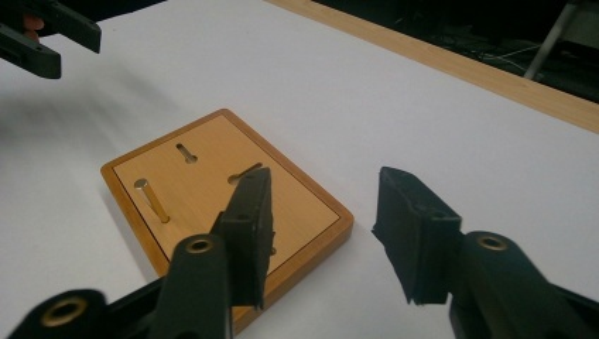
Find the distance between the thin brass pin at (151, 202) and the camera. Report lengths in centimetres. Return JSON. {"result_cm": 20.9}
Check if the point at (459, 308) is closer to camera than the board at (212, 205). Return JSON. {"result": true}
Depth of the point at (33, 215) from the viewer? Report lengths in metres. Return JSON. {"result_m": 0.240}
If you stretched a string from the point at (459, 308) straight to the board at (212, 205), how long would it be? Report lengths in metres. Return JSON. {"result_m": 0.180}
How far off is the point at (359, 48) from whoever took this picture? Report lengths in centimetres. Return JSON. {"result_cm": 41.3}
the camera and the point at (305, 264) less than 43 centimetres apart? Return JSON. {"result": true}
